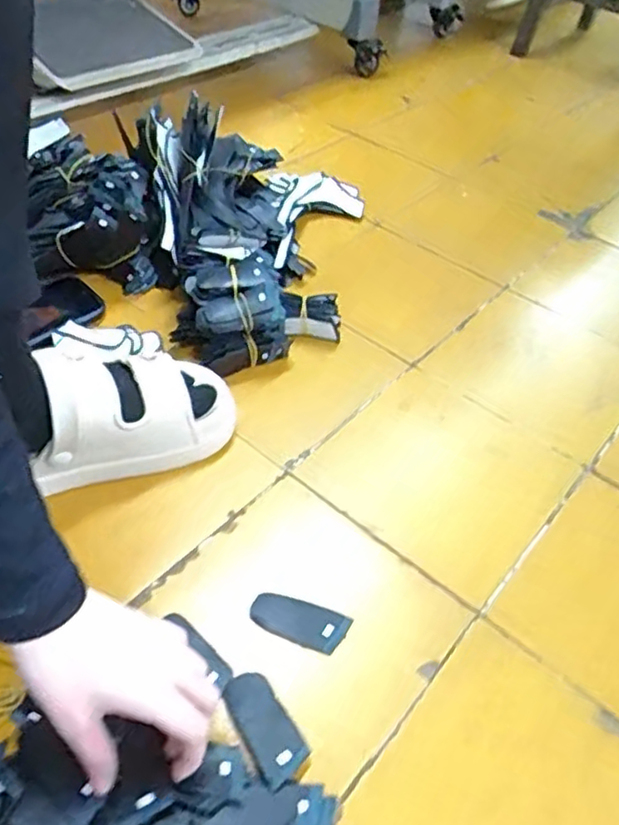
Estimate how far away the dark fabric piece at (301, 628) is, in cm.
48.6
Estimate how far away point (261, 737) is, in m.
0.424
